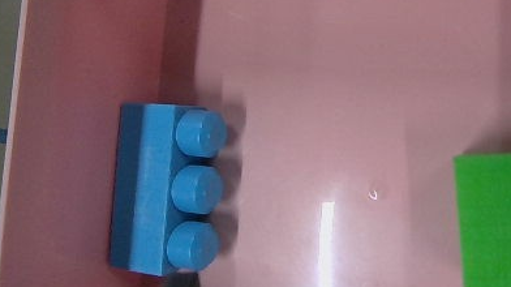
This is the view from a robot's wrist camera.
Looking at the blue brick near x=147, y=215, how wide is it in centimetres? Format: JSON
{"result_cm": 6.0}
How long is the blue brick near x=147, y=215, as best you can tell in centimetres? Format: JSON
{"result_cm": 9.3}
